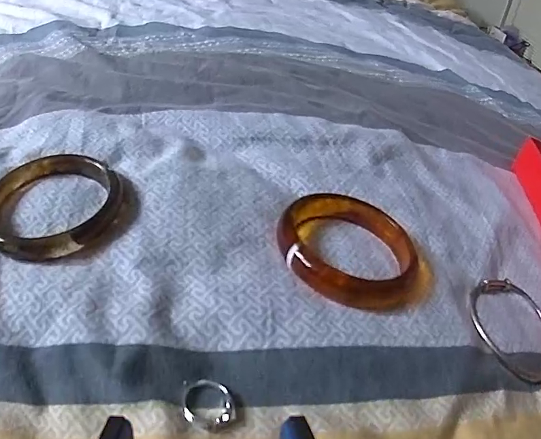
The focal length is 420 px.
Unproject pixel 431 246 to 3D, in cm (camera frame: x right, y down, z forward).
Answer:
(9.5, 1.2, 23.6)

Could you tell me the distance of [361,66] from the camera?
455 millimetres

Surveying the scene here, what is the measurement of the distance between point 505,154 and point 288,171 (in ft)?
0.849

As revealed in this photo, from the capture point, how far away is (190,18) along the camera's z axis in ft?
1.641

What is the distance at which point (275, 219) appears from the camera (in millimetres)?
218

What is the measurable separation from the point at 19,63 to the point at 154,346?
13.68 inches

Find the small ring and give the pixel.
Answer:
(208, 402)

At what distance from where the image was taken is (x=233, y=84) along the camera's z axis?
0.334 m

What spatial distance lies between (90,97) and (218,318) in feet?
0.709

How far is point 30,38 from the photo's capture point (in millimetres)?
399

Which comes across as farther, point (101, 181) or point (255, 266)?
point (101, 181)

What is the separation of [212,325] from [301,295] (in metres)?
0.043

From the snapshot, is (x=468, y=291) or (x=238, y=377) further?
(x=468, y=291)

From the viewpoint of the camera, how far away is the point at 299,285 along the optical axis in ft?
0.615

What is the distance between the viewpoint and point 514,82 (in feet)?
2.267

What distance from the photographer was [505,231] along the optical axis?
267 millimetres

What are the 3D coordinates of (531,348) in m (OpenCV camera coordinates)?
(0.154, 0.062, 0.199)
